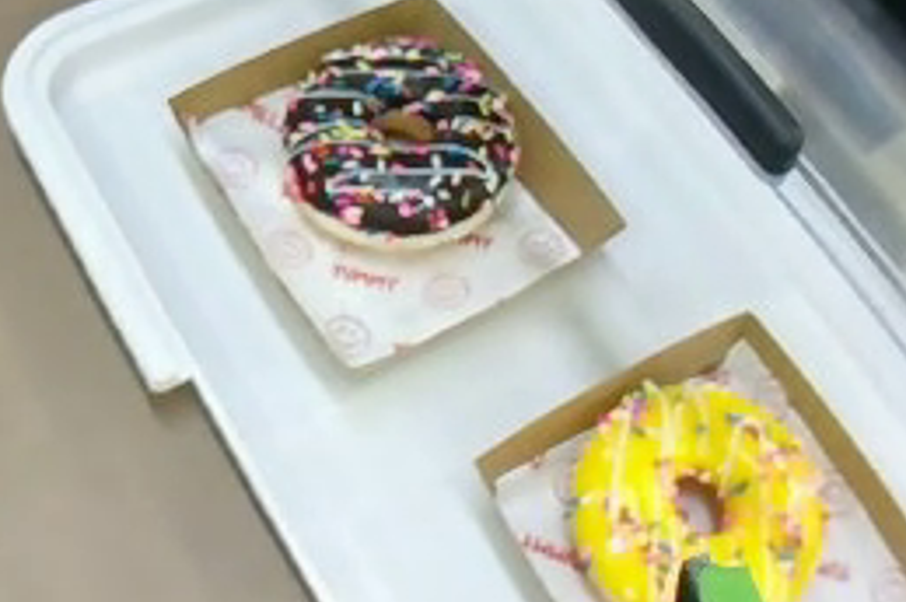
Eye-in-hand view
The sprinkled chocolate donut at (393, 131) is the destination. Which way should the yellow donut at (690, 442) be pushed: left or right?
left

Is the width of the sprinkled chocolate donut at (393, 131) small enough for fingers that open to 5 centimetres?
no

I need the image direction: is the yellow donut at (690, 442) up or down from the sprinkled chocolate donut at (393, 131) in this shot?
down

